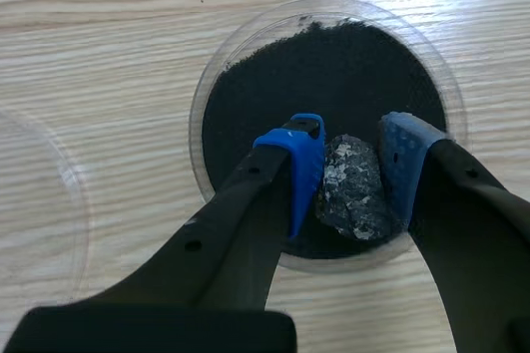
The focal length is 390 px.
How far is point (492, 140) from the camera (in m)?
0.144
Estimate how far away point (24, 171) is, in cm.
13.6
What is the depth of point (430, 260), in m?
0.121
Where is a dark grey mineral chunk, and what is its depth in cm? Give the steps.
Location: (350, 200)
Opposite edges: (317, 197), (381, 182)
Span in the image = √((381 - 317)² + (197 - 182)²) = 66 px
Real span ≈ 2.5 cm
Depth = focal length · real span / span in the image = 390 · 2.5 / 66 = 14.8 cm
